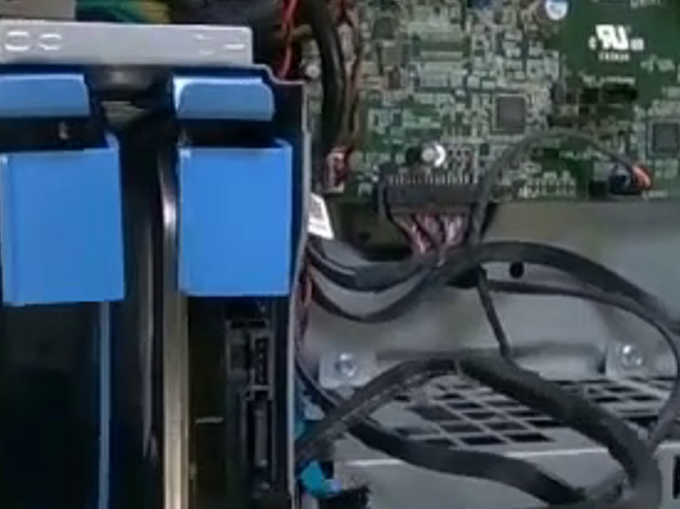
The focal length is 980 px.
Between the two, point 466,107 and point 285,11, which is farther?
point 466,107

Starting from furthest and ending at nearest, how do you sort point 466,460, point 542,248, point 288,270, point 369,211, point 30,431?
point 542,248
point 369,211
point 30,431
point 466,460
point 288,270

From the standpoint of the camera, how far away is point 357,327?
33.6 centimetres

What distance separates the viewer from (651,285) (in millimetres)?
372

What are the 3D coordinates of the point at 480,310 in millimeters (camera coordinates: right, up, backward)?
(47, -19, -347)

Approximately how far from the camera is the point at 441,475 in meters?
0.250

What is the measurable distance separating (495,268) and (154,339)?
7.49 inches

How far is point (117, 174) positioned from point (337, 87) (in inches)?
3.72

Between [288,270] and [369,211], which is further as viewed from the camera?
[369,211]

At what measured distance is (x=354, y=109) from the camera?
315mm

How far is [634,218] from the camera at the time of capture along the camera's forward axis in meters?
0.367

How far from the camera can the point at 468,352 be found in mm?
349

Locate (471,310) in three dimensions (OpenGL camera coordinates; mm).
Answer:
(44, -19, -347)

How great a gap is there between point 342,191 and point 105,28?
162 millimetres

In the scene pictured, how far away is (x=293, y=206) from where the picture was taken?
175 mm

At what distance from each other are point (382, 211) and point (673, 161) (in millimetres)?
110

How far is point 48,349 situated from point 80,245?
15.4 centimetres

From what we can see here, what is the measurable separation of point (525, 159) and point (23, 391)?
0.182 metres

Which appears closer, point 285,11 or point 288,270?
point 288,270

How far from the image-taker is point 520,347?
1.165 feet

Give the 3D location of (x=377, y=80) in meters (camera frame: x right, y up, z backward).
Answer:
(0.011, 0.056, -0.320)

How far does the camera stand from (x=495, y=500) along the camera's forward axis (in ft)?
0.832

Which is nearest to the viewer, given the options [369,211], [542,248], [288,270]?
[288,270]
